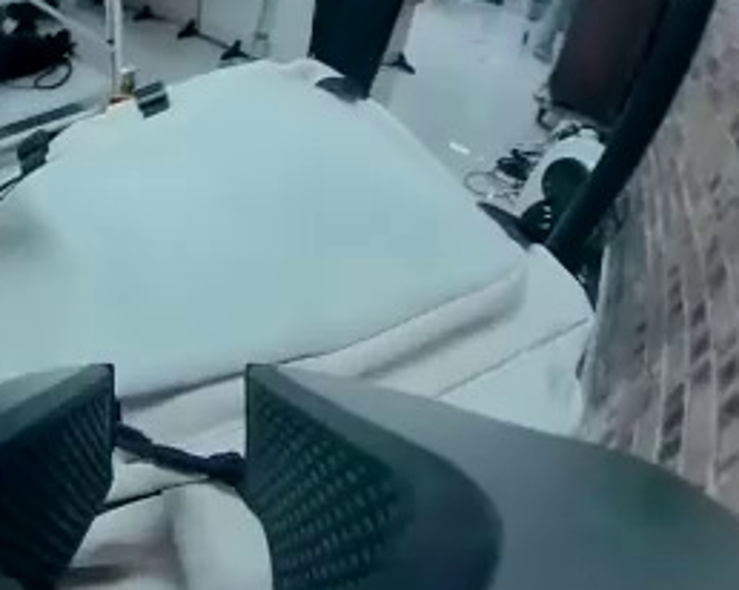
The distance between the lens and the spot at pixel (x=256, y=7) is 1.9 m.
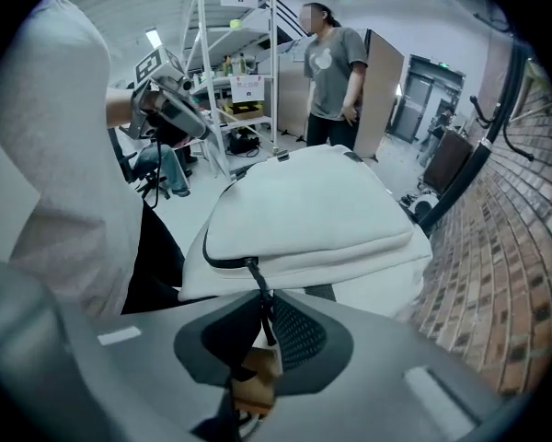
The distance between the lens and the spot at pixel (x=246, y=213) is 0.2 m.
